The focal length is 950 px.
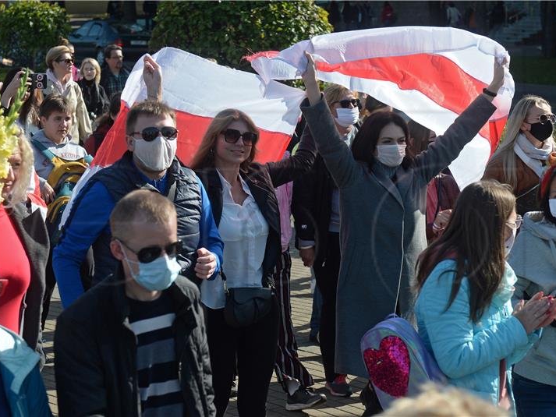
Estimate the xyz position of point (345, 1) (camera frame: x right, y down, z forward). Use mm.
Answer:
(2833, -8662, 39535)

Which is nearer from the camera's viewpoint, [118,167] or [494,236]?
[494,236]

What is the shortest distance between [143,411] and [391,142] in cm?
233

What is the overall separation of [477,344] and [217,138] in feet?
6.70

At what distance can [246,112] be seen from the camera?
6.48 meters

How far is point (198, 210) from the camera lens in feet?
14.9

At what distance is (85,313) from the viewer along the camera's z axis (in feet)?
10.9

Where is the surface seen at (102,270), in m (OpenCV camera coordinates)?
(-0.79, 0.28, 4.24)

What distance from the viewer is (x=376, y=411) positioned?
168 inches

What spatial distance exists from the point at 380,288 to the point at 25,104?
4537 mm

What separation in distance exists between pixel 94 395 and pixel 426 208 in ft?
9.72

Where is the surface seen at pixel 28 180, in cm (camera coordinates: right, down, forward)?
(-110, -12, 418)

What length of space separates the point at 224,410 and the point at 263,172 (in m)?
1.32

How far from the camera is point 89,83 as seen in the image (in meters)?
11.7

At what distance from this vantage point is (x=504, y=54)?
5.42 meters

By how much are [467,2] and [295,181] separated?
33.2 m

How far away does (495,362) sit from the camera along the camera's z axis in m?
3.69

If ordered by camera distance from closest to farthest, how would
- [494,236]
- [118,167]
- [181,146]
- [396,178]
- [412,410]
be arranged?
[412,410], [494,236], [118,167], [396,178], [181,146]

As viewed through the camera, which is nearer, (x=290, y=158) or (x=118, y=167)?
(x=118, y=167)

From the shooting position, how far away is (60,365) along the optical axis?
3265mm

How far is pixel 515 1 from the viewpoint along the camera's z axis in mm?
37418

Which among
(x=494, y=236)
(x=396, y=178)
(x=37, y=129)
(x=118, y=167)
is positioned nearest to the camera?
(x=494, y=236)

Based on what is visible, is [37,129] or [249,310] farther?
[37,129]
